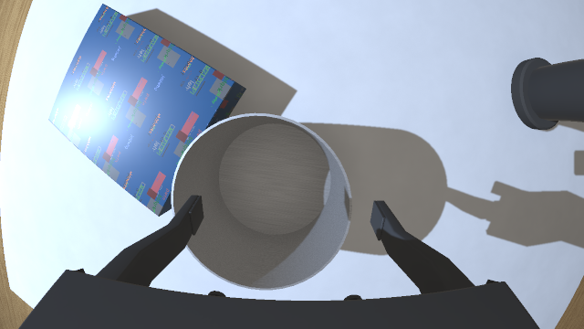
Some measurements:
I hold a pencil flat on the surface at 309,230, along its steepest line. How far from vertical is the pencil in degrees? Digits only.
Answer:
4
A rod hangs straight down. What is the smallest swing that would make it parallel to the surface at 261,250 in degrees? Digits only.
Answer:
3
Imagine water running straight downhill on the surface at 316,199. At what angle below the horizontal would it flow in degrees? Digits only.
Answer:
0
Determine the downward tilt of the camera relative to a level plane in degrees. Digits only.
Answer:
82
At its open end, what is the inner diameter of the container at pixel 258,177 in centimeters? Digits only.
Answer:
12.6
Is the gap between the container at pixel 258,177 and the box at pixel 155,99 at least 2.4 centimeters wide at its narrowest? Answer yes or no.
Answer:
No.
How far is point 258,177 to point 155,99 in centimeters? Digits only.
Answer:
13.0
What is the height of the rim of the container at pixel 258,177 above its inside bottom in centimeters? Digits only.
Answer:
10.3
